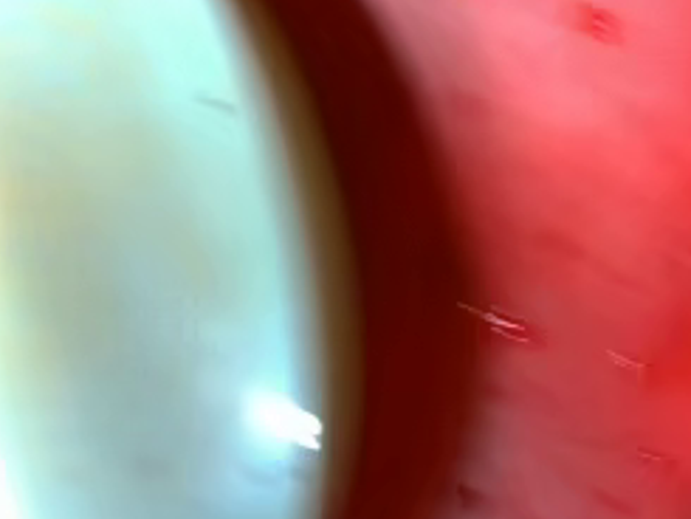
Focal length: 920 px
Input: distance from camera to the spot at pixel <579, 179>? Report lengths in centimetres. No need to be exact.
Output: 12cm
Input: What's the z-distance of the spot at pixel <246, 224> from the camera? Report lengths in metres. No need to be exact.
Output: 0.15m
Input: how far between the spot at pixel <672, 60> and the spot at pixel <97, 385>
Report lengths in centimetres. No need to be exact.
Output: 12cm
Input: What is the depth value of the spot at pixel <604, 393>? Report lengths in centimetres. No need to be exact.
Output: 12cm
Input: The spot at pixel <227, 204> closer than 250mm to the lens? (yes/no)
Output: yes
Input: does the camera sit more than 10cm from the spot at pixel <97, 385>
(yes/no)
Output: yes
